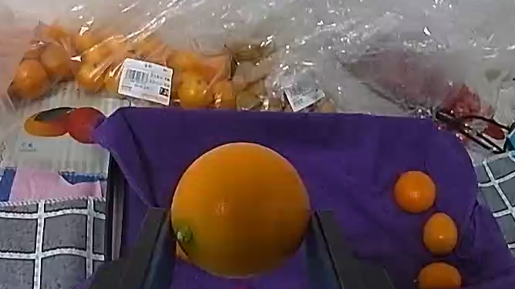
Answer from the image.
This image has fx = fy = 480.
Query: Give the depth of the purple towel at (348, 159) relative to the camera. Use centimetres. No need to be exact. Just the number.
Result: 45
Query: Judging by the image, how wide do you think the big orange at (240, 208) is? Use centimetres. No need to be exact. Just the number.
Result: 3
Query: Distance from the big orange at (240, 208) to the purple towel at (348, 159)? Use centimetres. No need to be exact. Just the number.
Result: 36
